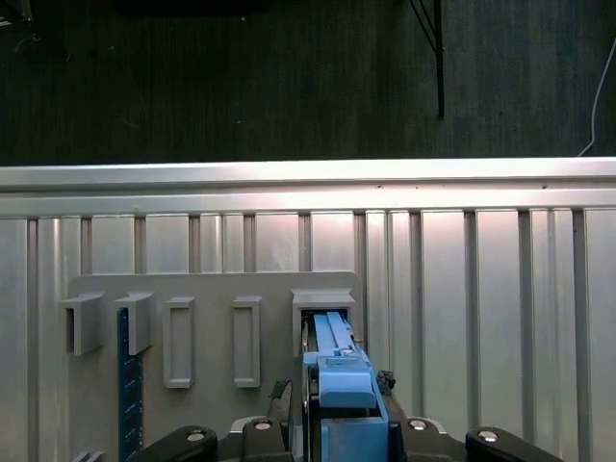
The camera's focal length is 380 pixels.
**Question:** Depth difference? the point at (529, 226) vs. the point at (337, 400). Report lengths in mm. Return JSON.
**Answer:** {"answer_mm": 159}

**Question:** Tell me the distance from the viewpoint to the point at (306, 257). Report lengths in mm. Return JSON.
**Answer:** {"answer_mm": 275}

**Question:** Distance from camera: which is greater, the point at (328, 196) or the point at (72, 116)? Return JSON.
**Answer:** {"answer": "point at (72, 116)"}

